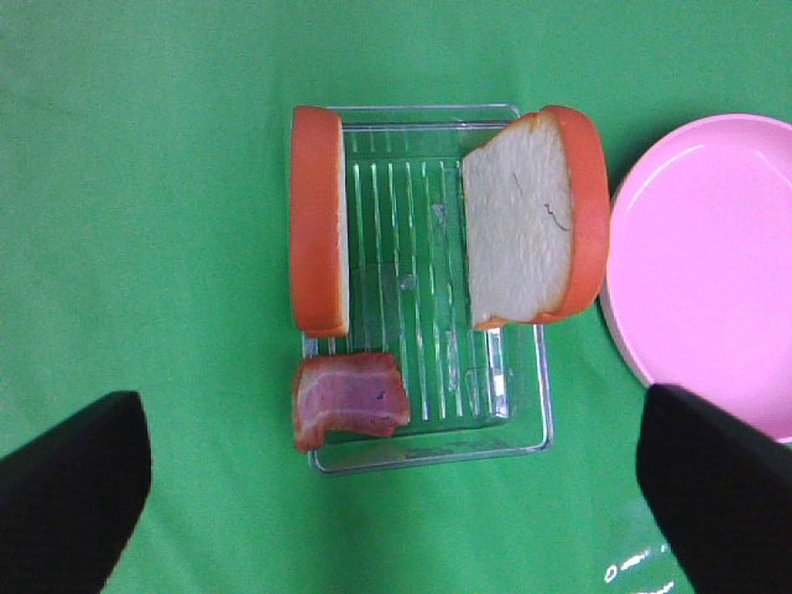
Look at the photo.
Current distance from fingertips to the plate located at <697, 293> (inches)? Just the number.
13.8
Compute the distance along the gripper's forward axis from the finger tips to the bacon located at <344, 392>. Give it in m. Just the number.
0.212
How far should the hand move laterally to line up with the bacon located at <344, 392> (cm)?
2.6 left
